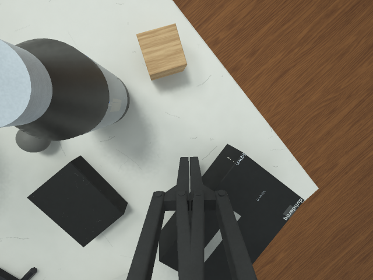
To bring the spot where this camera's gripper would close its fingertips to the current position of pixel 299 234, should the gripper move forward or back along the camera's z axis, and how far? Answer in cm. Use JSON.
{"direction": "forward", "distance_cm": 106.1}

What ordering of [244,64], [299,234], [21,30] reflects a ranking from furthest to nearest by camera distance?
1. [299,234]
2. [244,64]
3. [21,30]

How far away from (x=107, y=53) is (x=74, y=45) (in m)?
0.031

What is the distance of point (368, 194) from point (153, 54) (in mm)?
1657

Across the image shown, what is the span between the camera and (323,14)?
40.28 inches

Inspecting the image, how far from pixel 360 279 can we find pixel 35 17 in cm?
206.7

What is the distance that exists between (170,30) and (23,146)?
15.9 centimetres

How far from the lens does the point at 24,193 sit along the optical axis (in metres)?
0.201

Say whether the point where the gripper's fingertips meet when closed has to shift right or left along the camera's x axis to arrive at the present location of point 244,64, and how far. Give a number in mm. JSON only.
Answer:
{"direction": "right", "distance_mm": 292}

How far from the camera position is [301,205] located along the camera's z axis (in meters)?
1.196

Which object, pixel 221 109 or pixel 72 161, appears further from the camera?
pixel 221 109

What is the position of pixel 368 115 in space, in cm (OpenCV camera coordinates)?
(106.3, -14.5, 115.3)

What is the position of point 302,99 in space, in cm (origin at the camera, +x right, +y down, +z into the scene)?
(63.9, -22.3, 108.5)

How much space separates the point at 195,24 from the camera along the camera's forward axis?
37.49 inches

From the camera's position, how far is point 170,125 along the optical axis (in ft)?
0.683

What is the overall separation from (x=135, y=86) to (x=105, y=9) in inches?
2.88

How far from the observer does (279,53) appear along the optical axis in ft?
3.371

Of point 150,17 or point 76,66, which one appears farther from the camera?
point 150,17

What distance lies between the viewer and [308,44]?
1039mm

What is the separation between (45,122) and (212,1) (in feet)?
3.591

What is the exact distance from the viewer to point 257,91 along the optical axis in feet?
3.431

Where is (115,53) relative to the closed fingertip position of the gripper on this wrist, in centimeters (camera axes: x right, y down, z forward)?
(-7.1, -10.1, 2.2)

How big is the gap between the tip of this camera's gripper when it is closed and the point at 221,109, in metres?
0.077

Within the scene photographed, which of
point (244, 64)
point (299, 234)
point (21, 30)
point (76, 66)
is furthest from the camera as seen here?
point (299, 234)

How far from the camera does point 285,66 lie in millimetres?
1043

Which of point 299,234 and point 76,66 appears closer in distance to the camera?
point 76,66

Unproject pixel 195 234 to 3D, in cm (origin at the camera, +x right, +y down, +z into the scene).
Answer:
(0.5, 5.0, 10.5)
